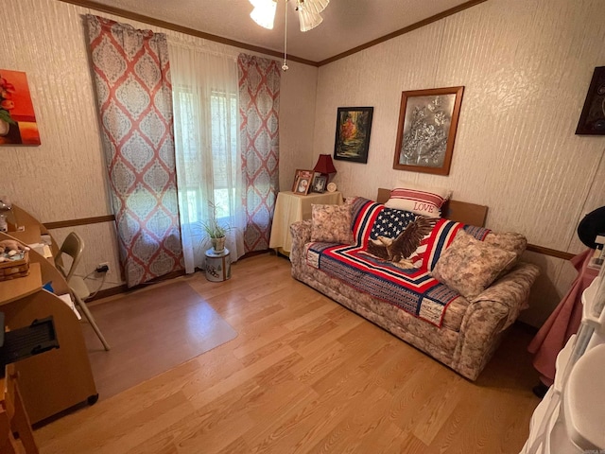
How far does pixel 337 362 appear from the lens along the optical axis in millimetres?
1927

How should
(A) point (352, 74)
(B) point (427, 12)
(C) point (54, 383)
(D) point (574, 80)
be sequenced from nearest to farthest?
(C) point (54, 383)
(D) point (574, 80)
(B) point (427, 12)
(A) point (352, 74)

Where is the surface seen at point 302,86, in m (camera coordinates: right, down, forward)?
(0.01, -1.76, 3.51)

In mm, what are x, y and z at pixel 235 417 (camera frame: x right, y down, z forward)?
(-361, 1033, 1522)

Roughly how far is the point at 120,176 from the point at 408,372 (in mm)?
2714

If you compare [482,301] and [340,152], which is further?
[340,152]

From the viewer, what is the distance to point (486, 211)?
2434mm

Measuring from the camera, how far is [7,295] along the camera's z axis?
119cm

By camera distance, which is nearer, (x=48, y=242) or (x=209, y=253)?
(x=48, y=242)

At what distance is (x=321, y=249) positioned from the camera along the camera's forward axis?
267 cm

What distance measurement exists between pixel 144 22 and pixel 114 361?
8.67 feet

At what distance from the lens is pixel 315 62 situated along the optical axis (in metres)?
3.53

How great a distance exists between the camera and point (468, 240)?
2072 millimetres

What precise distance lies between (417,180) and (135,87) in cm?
269

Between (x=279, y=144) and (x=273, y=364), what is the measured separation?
2.50 metres

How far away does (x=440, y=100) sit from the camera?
8.41 feet

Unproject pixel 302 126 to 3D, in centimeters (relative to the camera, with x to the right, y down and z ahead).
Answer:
(1, -131, 365)

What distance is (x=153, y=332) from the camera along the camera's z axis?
7.07ft

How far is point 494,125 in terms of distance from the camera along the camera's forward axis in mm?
2295

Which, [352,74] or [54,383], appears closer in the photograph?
[54,383]

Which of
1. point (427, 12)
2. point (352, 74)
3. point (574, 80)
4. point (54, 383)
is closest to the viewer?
point (54, 383)

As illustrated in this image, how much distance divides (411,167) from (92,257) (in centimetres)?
310

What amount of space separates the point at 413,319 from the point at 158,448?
168cm
